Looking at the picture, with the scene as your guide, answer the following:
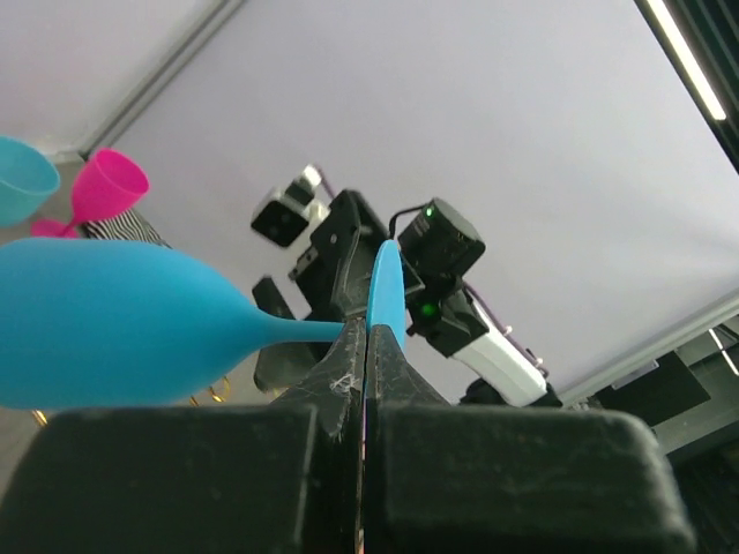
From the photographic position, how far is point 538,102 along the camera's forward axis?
802 mm

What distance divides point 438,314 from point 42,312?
331 millimetres

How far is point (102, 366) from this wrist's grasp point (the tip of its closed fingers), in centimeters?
9.3

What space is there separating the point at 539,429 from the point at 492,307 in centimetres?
94.4

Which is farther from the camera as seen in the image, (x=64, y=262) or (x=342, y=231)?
(x=342, y=231)

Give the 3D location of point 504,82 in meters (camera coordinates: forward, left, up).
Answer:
(0.796, -0.239, 0.348)

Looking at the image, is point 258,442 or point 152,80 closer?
point 258,442

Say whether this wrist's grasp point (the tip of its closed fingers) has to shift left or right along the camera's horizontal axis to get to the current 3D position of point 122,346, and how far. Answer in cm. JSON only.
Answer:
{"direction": "left", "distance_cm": 8.5}

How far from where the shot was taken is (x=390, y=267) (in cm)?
16.9

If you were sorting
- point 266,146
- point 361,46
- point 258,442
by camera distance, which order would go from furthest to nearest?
point 266,146 → point 361,46 → point 258,442

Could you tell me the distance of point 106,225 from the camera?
0.751 meters

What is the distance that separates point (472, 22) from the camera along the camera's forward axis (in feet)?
2.523

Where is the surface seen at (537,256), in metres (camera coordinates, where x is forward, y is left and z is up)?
(0.898, -0.336, 0.044)

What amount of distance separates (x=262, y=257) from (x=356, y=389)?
2.906 feet

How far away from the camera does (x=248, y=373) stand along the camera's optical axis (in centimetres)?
86.9

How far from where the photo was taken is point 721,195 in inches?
32.61

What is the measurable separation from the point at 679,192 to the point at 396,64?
575 mm

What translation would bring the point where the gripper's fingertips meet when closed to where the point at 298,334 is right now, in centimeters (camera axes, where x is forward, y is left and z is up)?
(3.1, 2.6, -0.5)

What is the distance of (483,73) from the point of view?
2.604 ft

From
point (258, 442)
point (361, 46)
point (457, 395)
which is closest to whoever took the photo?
point (258, 442)

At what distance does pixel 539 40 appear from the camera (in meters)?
0.769

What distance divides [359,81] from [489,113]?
0.242 meters

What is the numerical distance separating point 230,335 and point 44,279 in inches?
2.69

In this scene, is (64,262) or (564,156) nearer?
(64,262)

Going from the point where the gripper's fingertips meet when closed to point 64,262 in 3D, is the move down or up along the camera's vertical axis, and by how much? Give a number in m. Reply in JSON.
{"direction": "up", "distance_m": 0.023}

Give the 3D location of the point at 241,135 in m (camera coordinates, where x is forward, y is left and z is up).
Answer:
(0.866, 0.245, 0.275)

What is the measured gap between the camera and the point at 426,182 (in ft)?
2.843
